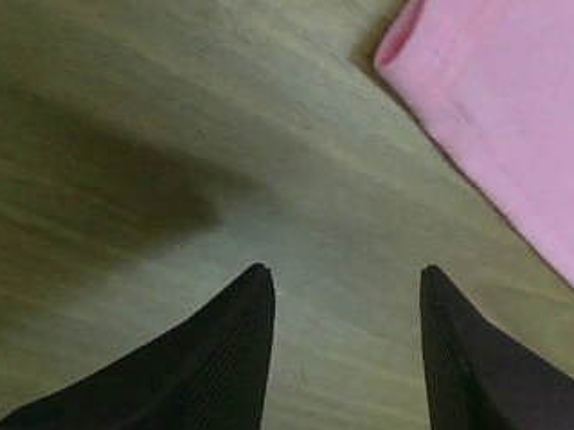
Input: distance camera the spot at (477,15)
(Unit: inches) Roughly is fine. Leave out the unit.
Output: 7
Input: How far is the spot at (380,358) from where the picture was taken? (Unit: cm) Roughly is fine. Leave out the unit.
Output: 20
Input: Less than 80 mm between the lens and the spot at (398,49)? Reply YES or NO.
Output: NO
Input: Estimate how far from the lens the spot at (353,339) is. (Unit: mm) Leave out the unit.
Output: 191
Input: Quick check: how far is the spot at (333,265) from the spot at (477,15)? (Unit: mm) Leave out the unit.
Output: 73
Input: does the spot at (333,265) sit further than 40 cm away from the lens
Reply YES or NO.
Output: NO
